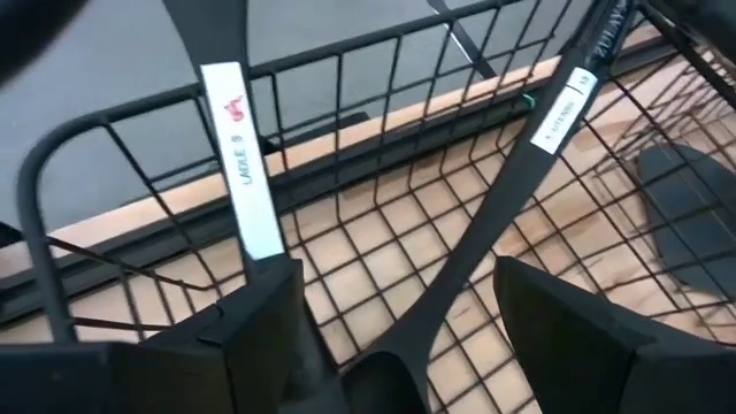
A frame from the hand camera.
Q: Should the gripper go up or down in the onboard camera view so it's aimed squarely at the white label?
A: Up
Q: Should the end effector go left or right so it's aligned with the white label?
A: Left
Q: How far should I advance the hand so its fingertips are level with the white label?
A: 1.2 inches
